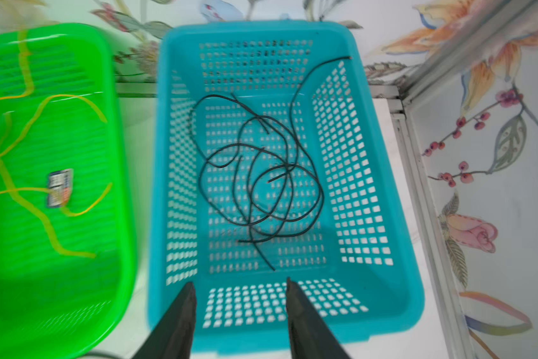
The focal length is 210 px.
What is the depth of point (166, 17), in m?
0.29
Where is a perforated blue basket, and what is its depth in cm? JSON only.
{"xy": [352, 264], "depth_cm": 27.8}
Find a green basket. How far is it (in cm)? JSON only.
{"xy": [32, 304], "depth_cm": 27.8}
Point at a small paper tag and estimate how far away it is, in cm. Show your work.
Position in the image: (59, 178)
Edges: (59, 207), (60, 170)
Size in pixels = sqrt((60 - 59)^2 + (207 - 170)^2) = 37 px
True size: about 5.3 cm
Distance from the camera = focal length * true size / size in pixels = 210 * 5.3 / 37 = 30.1 cm
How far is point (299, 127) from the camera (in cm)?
36.2
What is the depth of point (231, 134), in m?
0.35
